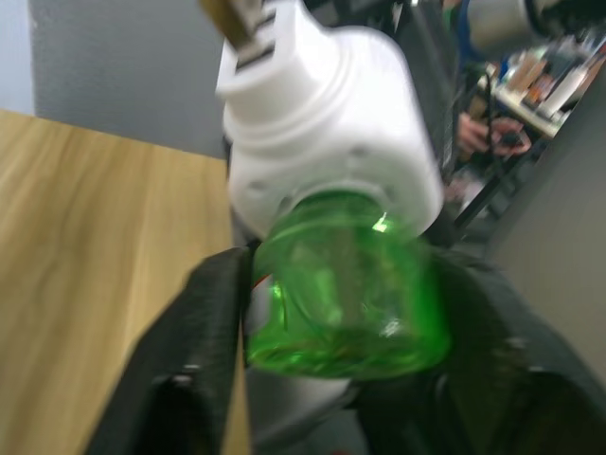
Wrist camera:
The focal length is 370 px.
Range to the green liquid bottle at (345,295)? approx. 7.3 centimetres
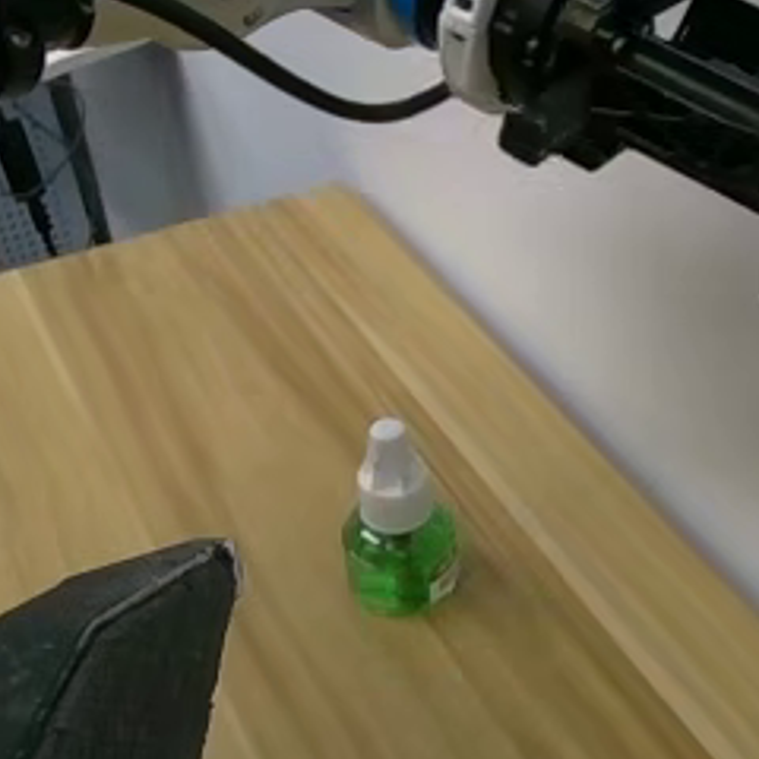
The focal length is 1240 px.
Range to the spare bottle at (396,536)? approx. 44.6 centimetres
